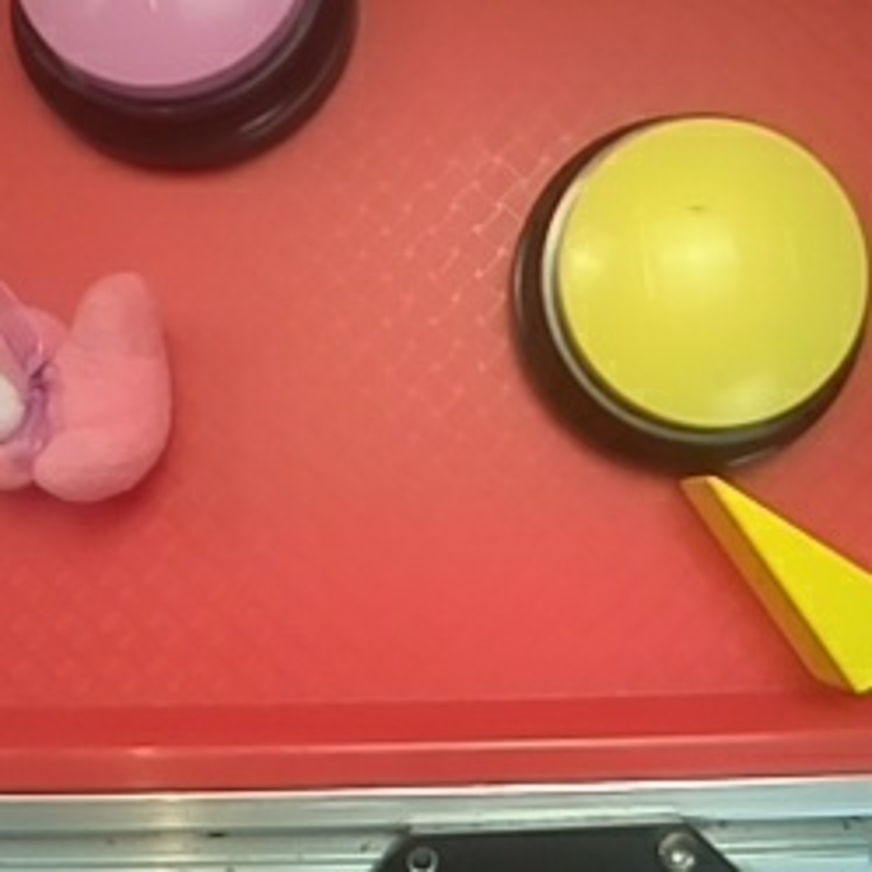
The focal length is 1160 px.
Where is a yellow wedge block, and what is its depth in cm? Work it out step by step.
Position in the image: (814, 590)
Opposite edges: (774, 623), (825, 543)
Size in pixels = sqrt((825 - 774)**2 + (623 - 543)**2) = 95 px
Real size ~ 2.3 cm
Depth = focal length * real size / size in pixels = 1160 * 2.3 / 95 = 28.1 cm
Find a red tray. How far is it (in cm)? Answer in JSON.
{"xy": [432, 681], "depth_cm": 28.7}
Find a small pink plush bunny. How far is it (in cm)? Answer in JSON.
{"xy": [22, 390], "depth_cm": 26.0}
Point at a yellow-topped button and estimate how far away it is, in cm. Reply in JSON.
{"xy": [702, 285], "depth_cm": 25.8}
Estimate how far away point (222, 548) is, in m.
0.29
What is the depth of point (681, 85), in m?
0.29
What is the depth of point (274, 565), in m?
0.29
